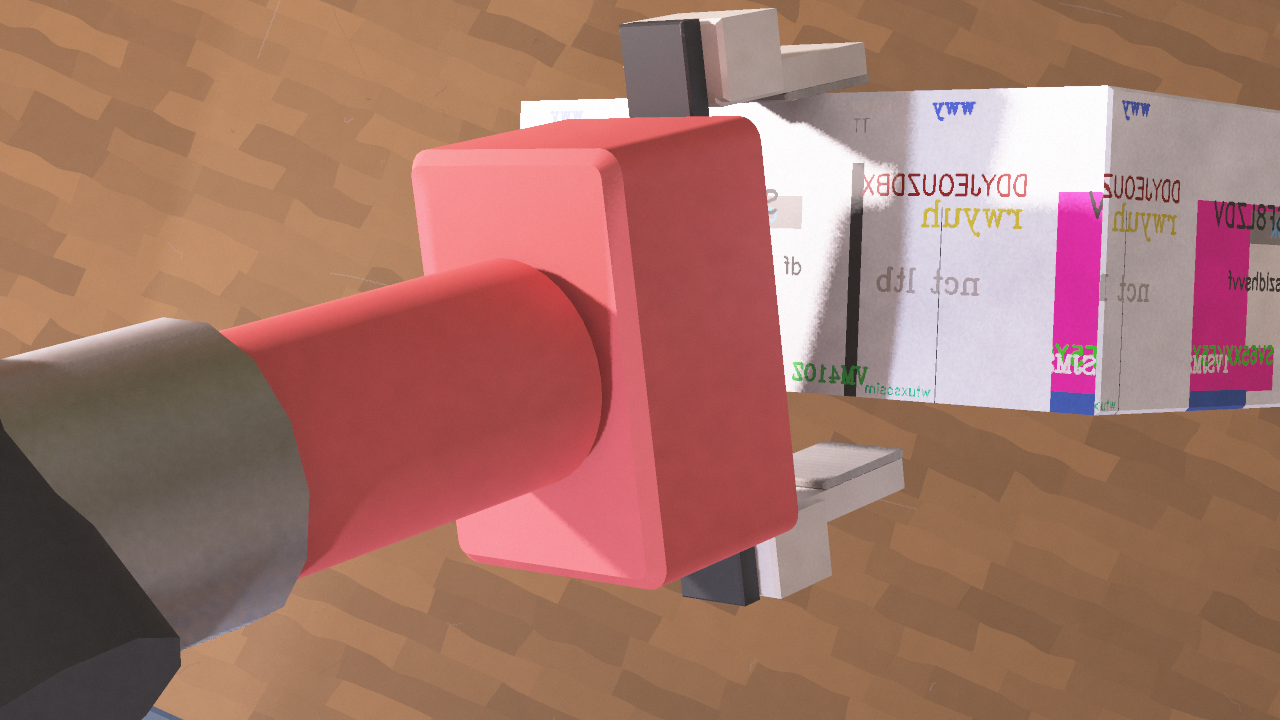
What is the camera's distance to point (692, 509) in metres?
0.468

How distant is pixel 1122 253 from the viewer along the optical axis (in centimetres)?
47.9

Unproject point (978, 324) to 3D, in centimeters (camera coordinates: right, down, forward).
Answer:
(6.9, -0.7, 49.4)

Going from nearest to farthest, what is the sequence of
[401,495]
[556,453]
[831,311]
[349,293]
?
1. [401,495]
2. [556,453]
3. [831,311]
4. [349,293]

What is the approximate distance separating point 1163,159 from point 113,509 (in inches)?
9.05

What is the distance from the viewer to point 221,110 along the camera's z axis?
1.545 metres

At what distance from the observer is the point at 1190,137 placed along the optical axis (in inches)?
19.54

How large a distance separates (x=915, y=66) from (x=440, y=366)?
115.8 cm

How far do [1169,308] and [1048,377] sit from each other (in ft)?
0.105

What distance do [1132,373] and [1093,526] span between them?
1.009 metres

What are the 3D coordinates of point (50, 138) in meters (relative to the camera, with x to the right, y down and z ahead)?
(-0.376, -0.141, 1.540)

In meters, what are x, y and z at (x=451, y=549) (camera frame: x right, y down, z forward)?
(-0.115, 0.115, 1.471)

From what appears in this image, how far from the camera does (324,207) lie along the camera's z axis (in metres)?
1.527

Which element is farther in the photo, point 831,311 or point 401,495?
point 831,311

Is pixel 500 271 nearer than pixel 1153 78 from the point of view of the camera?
Yes

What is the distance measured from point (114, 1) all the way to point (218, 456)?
1.235 meters

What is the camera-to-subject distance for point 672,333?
1.511ft

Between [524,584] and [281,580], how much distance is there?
1068 mm

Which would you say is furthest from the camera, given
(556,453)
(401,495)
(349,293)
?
(349,293)

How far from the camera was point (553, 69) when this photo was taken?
1.551 m

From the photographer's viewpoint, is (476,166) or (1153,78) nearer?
(476,166)

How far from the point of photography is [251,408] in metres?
0.393

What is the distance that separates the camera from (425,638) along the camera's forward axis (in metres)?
1.457
